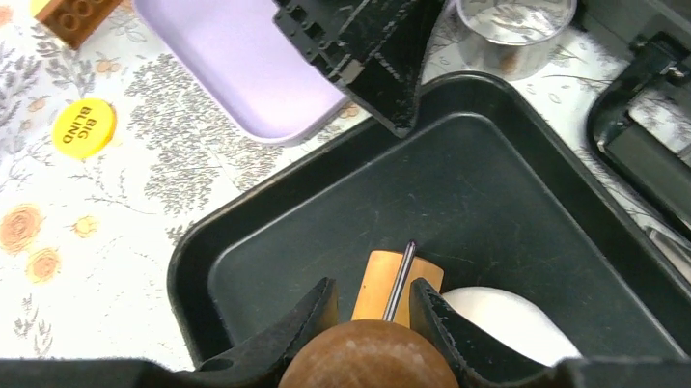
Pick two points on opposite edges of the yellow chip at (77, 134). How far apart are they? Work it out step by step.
Physical size ≈ 5.1 cm
Edges: (60, 152), (109, 103)
Size in pixels = √((109 - 60)² + (152 - 103)²) = 69 px
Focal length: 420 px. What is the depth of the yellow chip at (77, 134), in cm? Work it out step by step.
Depth = focal length · physical size / size in pixels = 420 · 5.1 / 69 = 31.0 cm
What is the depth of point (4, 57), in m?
0.360
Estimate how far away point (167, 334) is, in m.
0.263
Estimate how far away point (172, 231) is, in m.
0.284
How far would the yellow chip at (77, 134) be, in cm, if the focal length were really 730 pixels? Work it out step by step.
Depth = focal length · physical size / size in pixels = 730 · 5.1 / 69 = 54.0 cm
